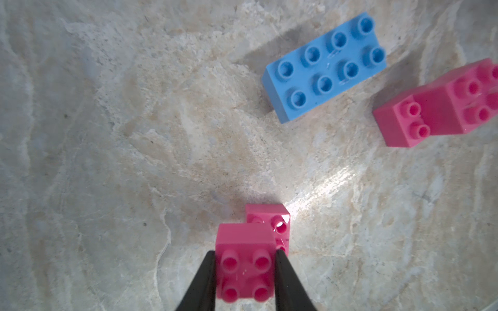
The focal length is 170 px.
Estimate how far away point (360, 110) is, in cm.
14.0
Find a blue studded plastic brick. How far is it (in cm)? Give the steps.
Pixel: (343, 57)
Endpoints: (311, 41), (339, 93)
Size in pixels = sqrt((339 - 311)**2 + (93 - 41)**2) = 59 px
Real size ~ 3.1 cm
Distance from the camera = focal length * real size / size in pixels = 170 * 3.1 / 59 = 8.9 cm
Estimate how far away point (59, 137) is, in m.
0.130
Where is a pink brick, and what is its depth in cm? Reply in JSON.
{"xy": [246, 245], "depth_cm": 8.7}
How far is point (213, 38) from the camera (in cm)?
13.0
